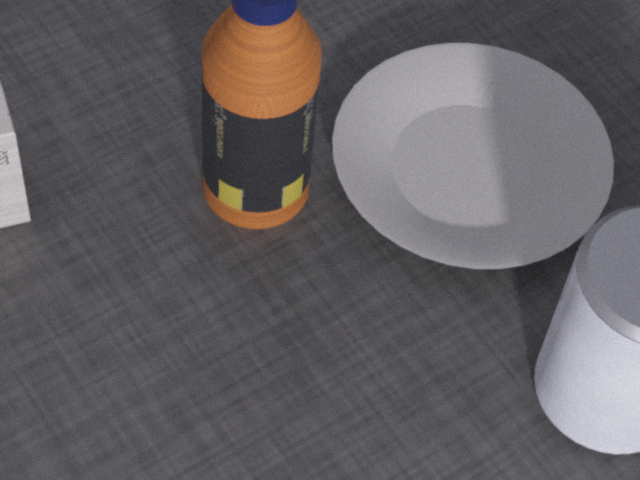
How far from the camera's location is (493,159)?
80.5cm

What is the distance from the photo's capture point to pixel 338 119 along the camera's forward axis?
2.610 feet

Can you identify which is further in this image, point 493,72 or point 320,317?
point 493,72

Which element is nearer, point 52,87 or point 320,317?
point 320,317

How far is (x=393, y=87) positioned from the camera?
817 millimetres

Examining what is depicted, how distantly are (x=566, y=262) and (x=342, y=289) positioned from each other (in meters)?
0.12

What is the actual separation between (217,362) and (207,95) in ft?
0.43

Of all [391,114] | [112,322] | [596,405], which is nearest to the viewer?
[596,405]

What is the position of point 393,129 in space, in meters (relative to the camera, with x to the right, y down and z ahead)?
(0.040, -0.060, 0.809)

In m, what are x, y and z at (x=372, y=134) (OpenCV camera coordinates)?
(0.028, -0.057, 0.801)

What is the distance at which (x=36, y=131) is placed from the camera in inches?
31.55

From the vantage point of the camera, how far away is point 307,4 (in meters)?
0.86

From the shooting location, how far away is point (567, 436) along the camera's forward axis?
0.71 m

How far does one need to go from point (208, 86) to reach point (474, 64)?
0.19 metres

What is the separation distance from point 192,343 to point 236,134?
0.11m

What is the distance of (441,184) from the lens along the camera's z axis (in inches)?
31.24

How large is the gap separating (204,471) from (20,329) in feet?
0.39

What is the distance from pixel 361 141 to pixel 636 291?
8.20 inches

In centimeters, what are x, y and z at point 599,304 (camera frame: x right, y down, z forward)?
(11.9, 2.7, 63.4)

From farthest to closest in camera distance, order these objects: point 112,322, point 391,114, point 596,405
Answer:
point 391,114 > point 112,322 > point 596,405

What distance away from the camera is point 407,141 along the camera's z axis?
2.651ft

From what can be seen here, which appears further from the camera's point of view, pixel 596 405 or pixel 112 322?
pixel 112 322

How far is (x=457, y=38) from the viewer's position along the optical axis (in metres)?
0.86
